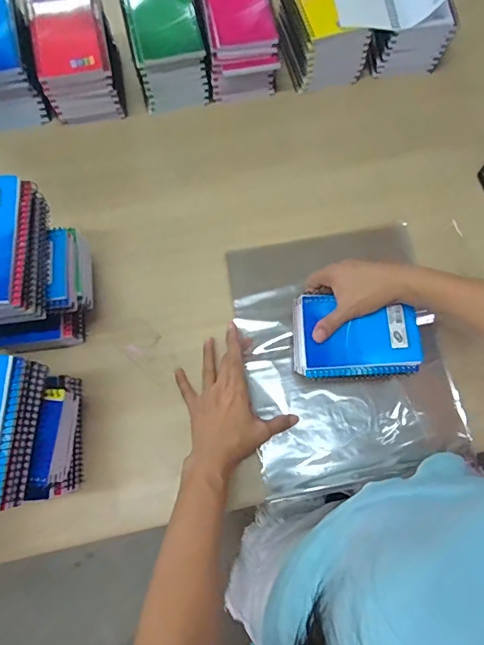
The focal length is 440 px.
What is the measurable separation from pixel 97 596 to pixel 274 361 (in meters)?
1.549

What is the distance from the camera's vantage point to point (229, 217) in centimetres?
63.9

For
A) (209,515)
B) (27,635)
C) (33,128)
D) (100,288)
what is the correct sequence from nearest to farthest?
(209,515) → (100,288) → (33,128) → (27,635)

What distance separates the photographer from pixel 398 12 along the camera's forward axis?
636 millimetres

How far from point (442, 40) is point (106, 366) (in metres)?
0.666

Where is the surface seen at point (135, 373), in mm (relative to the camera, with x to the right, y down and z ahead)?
(-136, 67, 573)

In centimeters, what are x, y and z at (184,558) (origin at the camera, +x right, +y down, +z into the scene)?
(-4.9, 20.5, 37.8)

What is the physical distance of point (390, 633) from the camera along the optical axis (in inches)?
6.89

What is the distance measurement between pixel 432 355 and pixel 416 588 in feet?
1.337

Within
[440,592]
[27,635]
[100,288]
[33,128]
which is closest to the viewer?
[440,592]

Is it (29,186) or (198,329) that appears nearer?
(29,186)

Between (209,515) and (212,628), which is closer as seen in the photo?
(212,628)

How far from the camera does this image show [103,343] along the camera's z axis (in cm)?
57.8

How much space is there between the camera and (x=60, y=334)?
0.533 m

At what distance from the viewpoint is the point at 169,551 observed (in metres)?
0.385

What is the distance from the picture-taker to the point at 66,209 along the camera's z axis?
629mm

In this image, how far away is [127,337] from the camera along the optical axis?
0.580 metres

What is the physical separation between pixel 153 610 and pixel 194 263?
16.11 inches

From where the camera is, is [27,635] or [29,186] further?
[27,635]

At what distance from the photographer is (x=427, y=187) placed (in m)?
0.607

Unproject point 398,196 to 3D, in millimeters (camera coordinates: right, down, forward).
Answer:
(217, -174, 613)

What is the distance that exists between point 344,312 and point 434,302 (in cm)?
9.1

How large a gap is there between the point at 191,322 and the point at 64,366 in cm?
16.9
